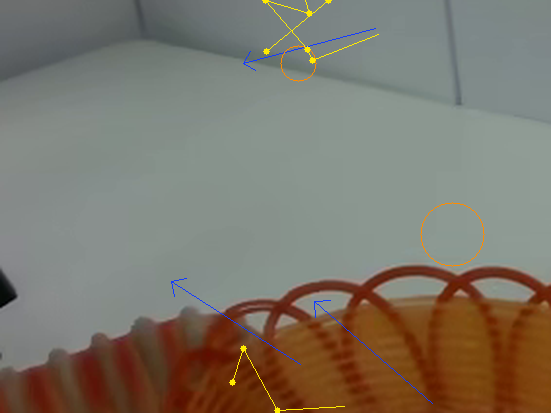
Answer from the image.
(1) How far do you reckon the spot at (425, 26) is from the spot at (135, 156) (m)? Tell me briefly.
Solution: It's about 0.204 metres.
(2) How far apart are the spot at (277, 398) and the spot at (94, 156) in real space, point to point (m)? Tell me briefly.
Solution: About 0.406 metres.
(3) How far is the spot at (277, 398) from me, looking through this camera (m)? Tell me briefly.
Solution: Looks like 0.406 metres.
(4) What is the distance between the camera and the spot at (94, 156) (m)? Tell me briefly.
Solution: Its depth is about 0.782 metres.
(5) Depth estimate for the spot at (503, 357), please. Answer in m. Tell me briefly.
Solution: Somewhere near 0.393 metres.
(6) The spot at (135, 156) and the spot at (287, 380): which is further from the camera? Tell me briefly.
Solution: My answer is the spot at (135, 156).
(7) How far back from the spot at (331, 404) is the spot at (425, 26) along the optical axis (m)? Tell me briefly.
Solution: by 0.325 metres
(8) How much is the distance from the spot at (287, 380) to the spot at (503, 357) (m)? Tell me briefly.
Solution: Best guess: 0.075 metres.
